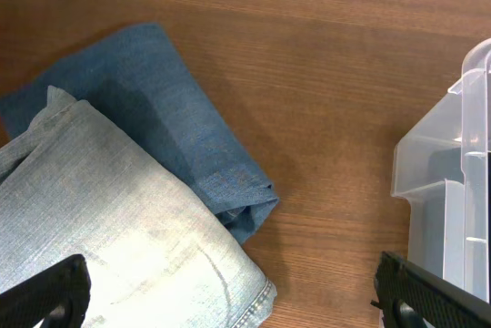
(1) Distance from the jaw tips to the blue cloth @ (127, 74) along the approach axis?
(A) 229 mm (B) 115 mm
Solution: A
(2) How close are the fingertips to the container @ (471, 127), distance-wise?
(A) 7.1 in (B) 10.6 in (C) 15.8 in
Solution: A
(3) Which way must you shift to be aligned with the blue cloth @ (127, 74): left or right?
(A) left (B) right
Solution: A
